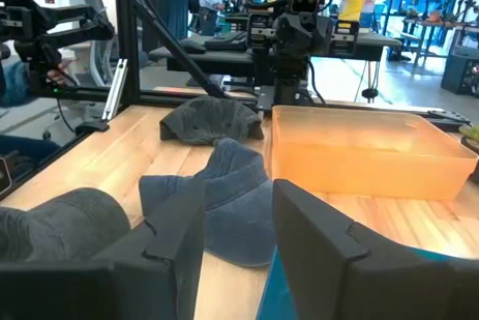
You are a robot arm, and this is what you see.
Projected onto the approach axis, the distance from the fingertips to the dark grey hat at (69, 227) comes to 14.6 centimetres.
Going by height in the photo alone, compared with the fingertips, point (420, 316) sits lower.
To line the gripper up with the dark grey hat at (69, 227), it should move 13.3 centimetres left and 12.0 centimetres down.
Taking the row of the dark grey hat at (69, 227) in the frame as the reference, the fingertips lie above it.
